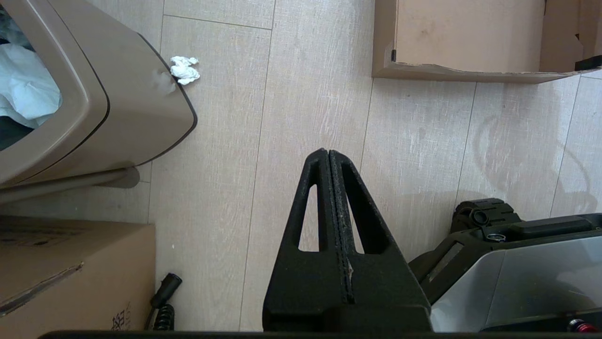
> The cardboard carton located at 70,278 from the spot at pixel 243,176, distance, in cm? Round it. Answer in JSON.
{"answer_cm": 32}
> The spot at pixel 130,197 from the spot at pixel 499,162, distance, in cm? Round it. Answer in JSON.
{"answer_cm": 76}
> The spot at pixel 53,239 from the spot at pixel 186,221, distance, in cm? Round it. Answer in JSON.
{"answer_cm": 21}
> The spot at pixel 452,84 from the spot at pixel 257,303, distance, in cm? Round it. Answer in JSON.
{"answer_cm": 60}
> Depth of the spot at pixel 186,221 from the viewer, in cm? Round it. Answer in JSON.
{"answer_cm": 63}
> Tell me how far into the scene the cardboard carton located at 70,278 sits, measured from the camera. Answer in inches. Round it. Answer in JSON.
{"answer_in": 15}
